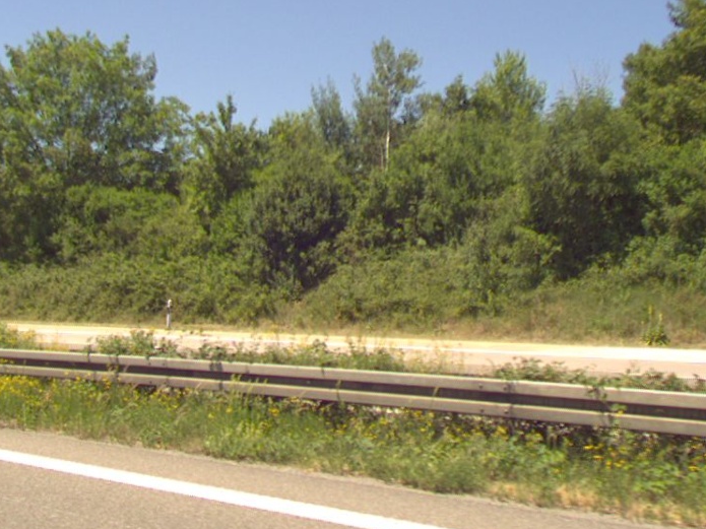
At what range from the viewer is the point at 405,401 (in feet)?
29.3

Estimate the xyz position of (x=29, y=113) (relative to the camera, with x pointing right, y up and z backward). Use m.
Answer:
(-16.46, 7.49, -50.35)

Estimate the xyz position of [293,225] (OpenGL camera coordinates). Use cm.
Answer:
(-233, 143, -3842)

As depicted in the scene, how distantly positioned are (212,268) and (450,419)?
3168cm

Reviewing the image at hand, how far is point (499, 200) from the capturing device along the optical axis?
119 ft

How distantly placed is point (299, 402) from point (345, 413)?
1.49 feet

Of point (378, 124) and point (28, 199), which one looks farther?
point (28, 199)

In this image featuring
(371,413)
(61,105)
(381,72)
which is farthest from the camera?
(61,105)

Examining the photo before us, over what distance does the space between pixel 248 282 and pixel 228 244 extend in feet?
8.75

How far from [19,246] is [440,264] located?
26064 mm

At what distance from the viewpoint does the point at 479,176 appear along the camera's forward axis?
120ft

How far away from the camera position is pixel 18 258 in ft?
165

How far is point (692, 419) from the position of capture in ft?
24.6

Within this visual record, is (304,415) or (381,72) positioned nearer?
(304,415)

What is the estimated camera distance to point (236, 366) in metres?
10.0

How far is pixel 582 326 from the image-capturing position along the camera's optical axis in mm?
30819

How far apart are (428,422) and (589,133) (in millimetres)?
24414

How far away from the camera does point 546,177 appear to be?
3257 cm

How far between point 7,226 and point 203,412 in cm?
4450

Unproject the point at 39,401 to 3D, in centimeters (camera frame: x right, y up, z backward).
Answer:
(-343, -146, -1080)

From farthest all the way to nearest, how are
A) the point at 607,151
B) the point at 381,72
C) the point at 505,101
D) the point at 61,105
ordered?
1. the point at 505,101
2. the point at 61,105
3. the point at 381,72
4. the point at 607,151

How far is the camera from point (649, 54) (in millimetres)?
39314

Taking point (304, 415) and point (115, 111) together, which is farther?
point (115, 111)
